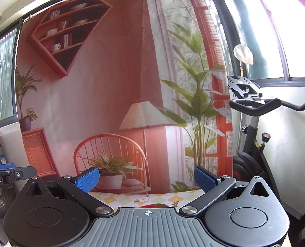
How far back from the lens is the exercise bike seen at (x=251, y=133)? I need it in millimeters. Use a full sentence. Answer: The camera's distance to the exercise bike seen at (x=251, y=133) comes out to 716mm.
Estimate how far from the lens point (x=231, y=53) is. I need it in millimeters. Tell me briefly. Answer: The estimated depth of point (x=231, y=53) from the camera is 1162mm.
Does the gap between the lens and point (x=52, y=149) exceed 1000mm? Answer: No
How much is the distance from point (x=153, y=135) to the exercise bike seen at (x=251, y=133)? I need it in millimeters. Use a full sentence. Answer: The Euclidean distance from point (x=153, y=135) to the exercise bike seen at (x=251, y=133) measures 578mm.
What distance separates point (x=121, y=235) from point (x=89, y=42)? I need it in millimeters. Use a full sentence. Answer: The actual distance between point (x=121, y=235) and point (x=89, y=42) is close to 808mm.
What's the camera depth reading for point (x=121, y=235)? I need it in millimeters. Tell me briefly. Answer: From the lens, point (x=121, y=235) is about 39mm away.
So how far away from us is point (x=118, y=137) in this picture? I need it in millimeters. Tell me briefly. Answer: From the lens, point (x=118, y=137) is about 717mm away.
